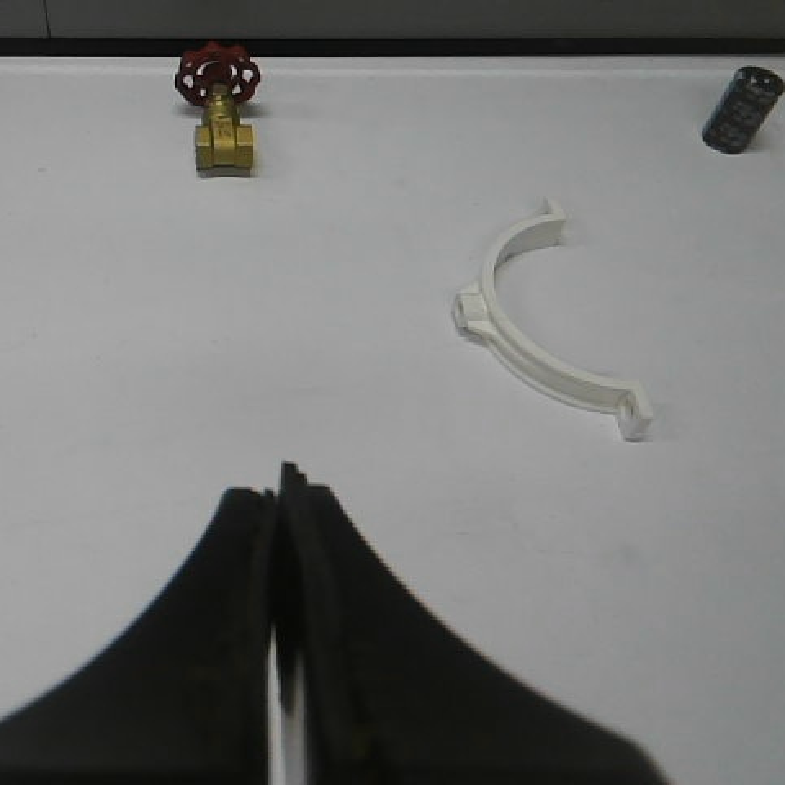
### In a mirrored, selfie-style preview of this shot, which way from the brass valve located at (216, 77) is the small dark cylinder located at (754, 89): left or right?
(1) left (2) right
1

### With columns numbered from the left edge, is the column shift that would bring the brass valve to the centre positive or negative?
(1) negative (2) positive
2

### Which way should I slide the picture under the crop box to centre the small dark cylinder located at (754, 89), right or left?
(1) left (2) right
1

